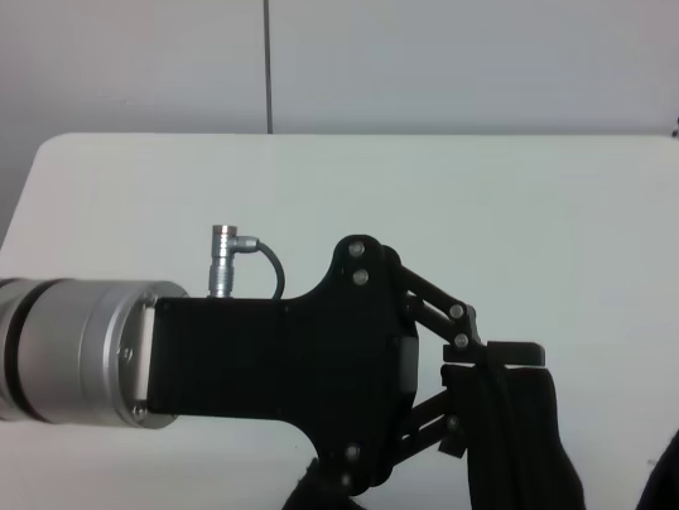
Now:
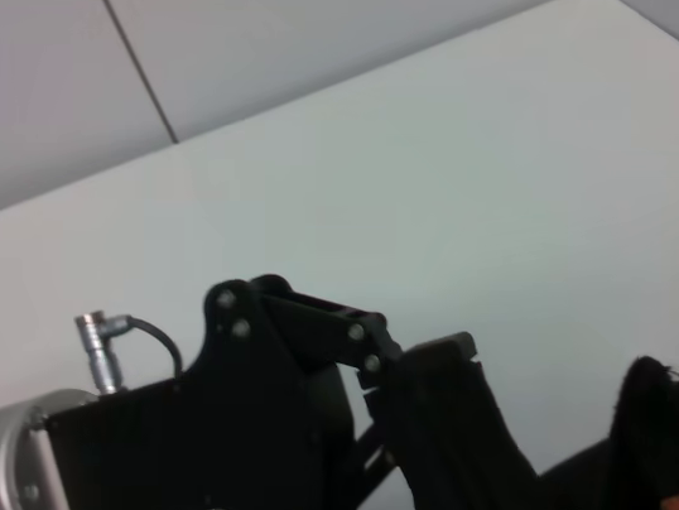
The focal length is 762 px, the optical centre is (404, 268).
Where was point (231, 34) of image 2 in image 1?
[357, 58]
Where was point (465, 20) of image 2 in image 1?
[560, 122]
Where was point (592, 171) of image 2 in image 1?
[636, 289]
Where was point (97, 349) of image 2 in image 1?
[223, 257]
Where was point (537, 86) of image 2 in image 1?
[606, 200]
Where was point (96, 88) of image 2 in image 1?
[223, 60]
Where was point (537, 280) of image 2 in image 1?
[559, 364]
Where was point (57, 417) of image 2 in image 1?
[168, 300]
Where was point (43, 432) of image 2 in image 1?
[151, 309]
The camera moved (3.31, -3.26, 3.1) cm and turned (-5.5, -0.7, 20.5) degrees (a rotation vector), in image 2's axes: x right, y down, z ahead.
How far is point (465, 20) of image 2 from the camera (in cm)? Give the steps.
In image 1: (560, 122)
Lens distortion: small
Corrected for the turn = (560, 122) rotated by (5.5, 0.7, -20.5) degrees = (498, -3)
Disparity in x = 498 − 465 = 33 px
Pixels from centre = 498 − 404 = 94 px
Depth = (focal length × move right − pixels from centre × move ahead) ÷ disparity = (762 × 3.31 − 94 × 3.1) ÷ 33 = (2522.22 − 291.4) ÷ 33 = 2230.82 ÷ 33 = 67.6 cm
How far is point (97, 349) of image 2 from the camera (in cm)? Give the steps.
In image 1: (223, 257)
Lens distortion: small
Corrected for the turn = (223, 257) rotated by (5.5, 0.7, -20.5) degrees = (227, 248)
Disparity in x = 227 − 97 = 130 px
Pixels from centre = 227 − 404 = -177 px
Depth = (focal length × move right − pixels from centre × move ahead) ÷ disparity = (762 × 3.31 − (-177) × 3.1) ÷ 130 = (2522.22 − (-548.7)) ÷ 130 = 3070.92 ÷ 130 = 23.6 cm
